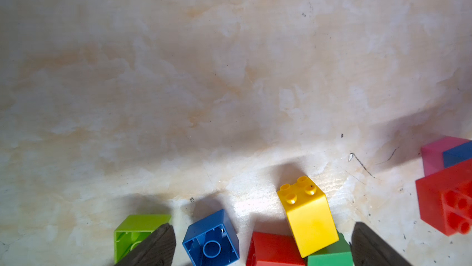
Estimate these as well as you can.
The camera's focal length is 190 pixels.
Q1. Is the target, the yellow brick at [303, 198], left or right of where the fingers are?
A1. Right, no doubt.

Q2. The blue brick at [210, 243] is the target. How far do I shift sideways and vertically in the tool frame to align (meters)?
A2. Move the gripper 0.038 m to the left and 0.049 m down.

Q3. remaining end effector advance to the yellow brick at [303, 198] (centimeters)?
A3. 4.1 cm forward.

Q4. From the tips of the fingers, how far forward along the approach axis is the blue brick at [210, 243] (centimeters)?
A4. That'd be 2.9 cm.

